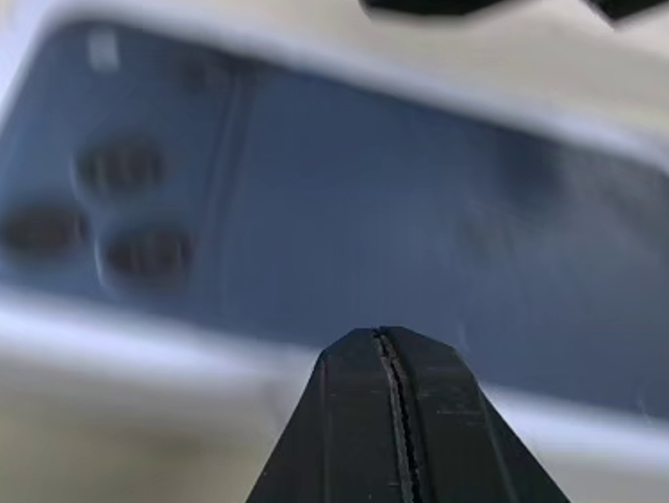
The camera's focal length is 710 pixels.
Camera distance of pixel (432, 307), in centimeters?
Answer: In camera coordinates, pixel (432, 307) has a depth of 13.0 cm.
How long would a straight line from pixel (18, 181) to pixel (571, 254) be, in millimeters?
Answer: The straight-line distance between pixel (18, 181) and pixel (571, 254) is 110 mm.
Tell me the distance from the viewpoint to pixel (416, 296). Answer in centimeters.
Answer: Along the camera's viewing axis, pixel (416, 296) is 13.1 cm out.
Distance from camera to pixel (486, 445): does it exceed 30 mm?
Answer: yes
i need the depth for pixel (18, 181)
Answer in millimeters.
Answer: The range from the camera to pixel (18, 181) is 123 mm.
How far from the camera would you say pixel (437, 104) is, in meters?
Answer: Pixel (437, 104) sits 0.163 m from the camera.
